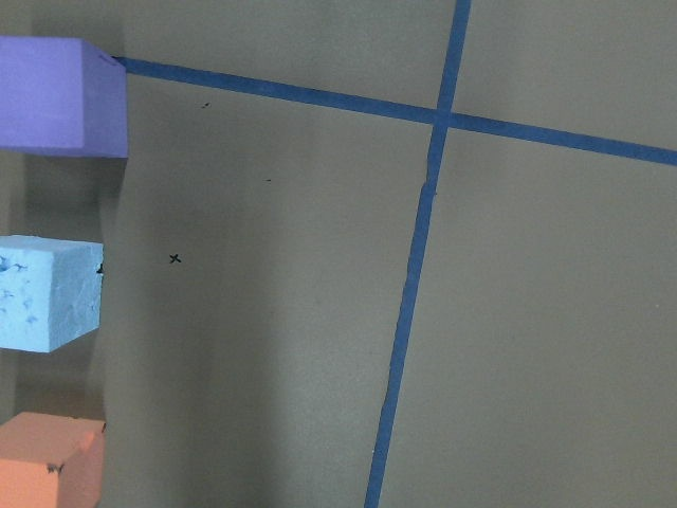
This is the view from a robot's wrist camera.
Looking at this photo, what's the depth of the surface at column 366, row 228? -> about 33.9 cm
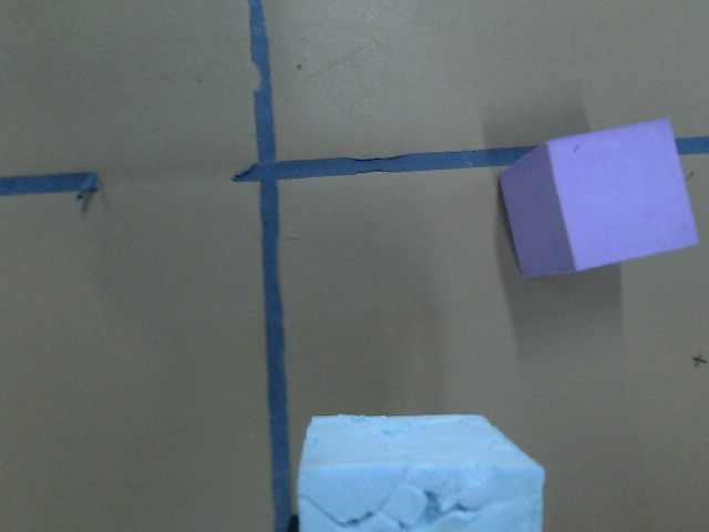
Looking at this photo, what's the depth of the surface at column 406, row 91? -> about 28.5 cm
